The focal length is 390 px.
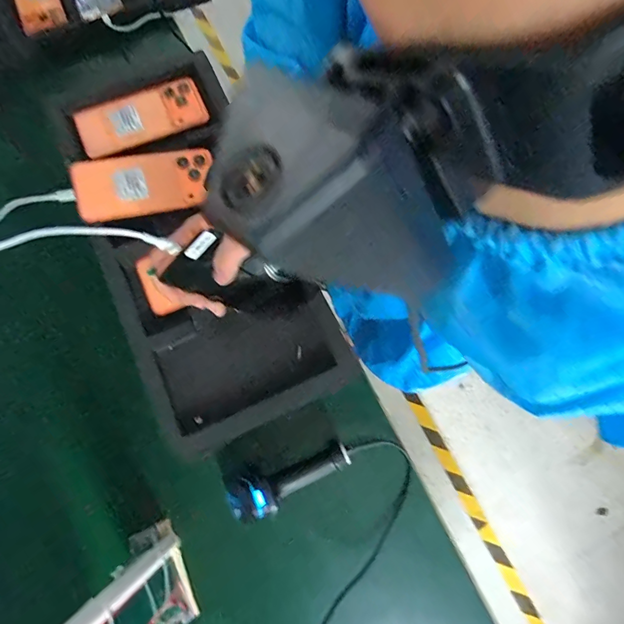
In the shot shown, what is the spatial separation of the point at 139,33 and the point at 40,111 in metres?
0.225

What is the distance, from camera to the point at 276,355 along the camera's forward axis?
477 mm

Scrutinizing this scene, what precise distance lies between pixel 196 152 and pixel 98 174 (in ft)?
0.393

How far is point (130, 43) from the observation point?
2.323ft

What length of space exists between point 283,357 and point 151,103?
0.388m

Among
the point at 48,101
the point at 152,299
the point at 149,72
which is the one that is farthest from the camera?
the point at 149,72

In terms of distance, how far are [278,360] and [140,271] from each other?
190 millimetres

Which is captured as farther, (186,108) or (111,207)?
(186,108)

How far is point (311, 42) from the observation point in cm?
31.3

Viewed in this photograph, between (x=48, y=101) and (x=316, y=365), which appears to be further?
(x=48, y=101)

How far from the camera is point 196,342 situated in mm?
459

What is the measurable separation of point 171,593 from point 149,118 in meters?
0.617

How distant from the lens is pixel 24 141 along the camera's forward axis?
2.351ft

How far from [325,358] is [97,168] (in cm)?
35.6

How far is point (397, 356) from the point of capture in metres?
0.607

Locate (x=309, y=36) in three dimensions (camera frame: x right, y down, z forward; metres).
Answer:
(-0.002, -0.219, 0.311)

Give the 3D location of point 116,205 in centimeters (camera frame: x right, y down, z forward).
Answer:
(-23.3, -12.7, 46.6)

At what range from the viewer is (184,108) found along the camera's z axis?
530 mm

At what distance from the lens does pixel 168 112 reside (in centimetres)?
53.1

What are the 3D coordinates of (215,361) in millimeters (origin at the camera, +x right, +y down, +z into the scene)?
(-114, 59, 466)

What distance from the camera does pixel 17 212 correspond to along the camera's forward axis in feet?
1.503

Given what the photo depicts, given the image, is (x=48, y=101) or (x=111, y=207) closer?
(x=111, y=207)

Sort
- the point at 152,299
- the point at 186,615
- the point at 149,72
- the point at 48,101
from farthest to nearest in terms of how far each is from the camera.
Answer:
the point at 149,72 > the point at 48,101 > the point at 186,615 > the point at 152,299
